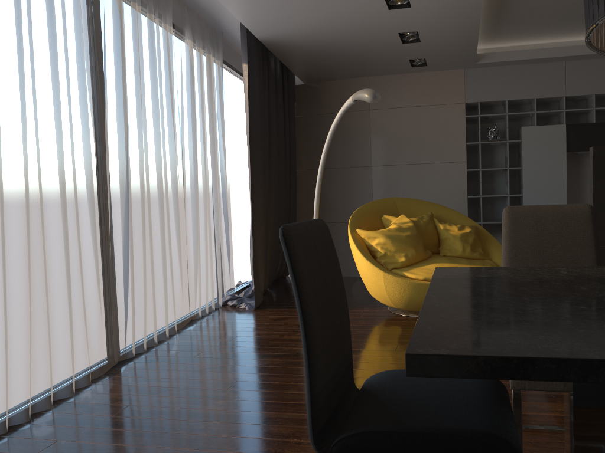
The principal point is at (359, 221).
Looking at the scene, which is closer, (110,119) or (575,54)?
(110,119)

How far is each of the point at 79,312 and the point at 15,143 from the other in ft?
3.23

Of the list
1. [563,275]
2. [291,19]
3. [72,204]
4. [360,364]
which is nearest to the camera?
[563,275]

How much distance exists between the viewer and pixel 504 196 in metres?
6.17

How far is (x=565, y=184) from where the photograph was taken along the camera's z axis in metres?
6.03

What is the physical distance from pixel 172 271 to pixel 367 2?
2.54 meters

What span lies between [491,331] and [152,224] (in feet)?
10.9

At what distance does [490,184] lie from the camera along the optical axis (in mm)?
6543

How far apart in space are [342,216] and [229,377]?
12.4 feet

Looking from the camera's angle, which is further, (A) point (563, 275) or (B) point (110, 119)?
(B) point (110, 119)

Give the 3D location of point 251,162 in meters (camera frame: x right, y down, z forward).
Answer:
(-1.04, -0.57, 5.02)

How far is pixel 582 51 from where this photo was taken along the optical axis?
572 cm

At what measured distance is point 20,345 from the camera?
96.5 inches

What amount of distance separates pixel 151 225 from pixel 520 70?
4.47 meters

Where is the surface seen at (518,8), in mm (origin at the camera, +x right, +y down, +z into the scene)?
(1448, -1941, 4733)

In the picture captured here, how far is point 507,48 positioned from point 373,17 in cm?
234

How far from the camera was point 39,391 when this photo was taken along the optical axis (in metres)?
2.58

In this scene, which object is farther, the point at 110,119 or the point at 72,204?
the point at 110,119

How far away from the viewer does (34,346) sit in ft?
8.43

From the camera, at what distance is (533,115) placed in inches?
245

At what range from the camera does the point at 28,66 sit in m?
2.56

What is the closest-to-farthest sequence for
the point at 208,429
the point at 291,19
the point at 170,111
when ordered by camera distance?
the point at 208,429 → the point at 170,111 → the point at 291,19

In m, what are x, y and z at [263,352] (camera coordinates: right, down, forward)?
(-0.64, 0.88, 3.49)
